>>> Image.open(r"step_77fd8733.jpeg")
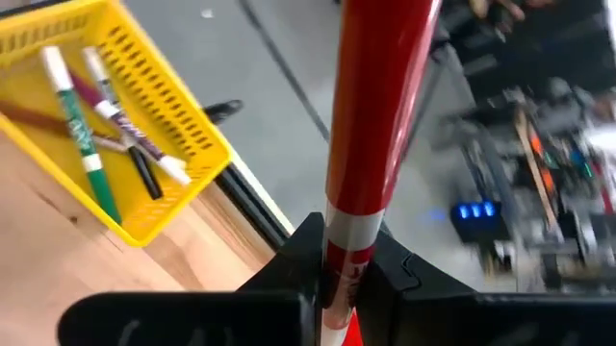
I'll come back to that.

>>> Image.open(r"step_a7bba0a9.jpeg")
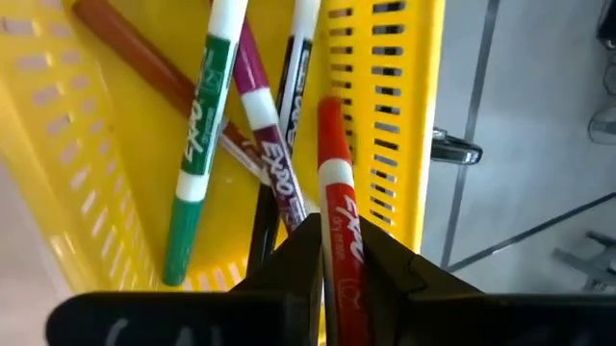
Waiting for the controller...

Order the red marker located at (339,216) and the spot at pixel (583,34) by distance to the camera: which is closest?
red marker located at (339,216)
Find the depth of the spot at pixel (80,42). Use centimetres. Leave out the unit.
10
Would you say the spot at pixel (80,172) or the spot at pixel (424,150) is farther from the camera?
spot at pixel (424,150)
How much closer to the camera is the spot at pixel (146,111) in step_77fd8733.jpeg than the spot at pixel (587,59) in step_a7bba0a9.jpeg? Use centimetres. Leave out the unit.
155
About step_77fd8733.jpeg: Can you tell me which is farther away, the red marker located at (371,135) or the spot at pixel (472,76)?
spot at pixel (472,76)
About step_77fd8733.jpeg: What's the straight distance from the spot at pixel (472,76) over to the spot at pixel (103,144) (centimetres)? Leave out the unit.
436
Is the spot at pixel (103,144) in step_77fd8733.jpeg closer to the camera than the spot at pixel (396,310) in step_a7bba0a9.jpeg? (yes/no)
no
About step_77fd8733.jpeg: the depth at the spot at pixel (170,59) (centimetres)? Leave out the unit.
123
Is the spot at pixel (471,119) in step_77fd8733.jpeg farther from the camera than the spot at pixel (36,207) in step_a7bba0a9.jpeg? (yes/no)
yes
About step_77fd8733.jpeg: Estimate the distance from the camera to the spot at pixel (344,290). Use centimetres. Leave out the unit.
8
